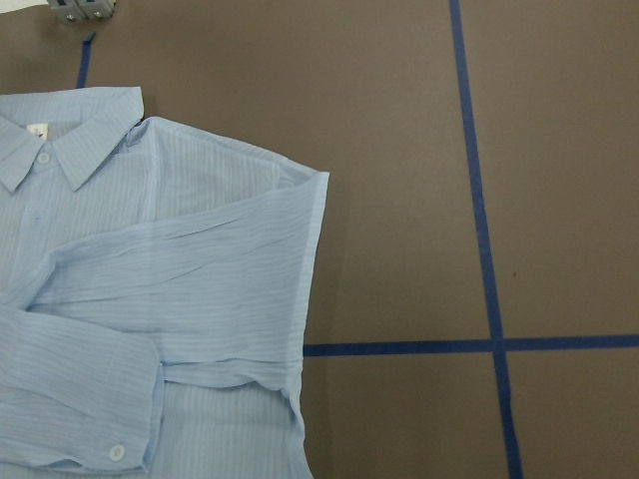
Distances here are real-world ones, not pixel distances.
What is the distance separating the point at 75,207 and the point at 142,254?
93mm

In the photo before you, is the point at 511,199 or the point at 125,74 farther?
the point at 125,74

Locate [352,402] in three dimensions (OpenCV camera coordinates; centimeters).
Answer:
(2.5, 13.0, 36.4)

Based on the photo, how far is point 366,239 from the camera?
407 mm

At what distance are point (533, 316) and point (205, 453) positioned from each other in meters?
0.282

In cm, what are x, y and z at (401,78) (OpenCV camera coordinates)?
(8.0, -15.7, 45.5)

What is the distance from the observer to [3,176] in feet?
1.543

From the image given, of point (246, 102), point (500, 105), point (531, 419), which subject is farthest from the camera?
point (246, 102)

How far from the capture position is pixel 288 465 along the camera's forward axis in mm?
353

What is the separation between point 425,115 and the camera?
0.439 meters

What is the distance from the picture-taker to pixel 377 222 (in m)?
0.411

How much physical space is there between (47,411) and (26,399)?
2.3 cm

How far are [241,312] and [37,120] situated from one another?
316 mm

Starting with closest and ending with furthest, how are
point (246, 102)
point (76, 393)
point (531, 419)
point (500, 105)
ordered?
point (531, 419) → point (76, 393) → point (500, 105) → point (246, 102)

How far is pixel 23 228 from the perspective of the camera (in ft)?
1.473

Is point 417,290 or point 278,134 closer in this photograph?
point 417,290

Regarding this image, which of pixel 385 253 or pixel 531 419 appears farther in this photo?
pixel 385 253

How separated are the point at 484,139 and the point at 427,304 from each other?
0.539ft

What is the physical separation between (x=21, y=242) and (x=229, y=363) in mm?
244

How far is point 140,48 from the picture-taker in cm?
50.5

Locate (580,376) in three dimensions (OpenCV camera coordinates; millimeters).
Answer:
(198, 106, 352)

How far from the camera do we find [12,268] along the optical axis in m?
0.436

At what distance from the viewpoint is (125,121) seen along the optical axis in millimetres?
464
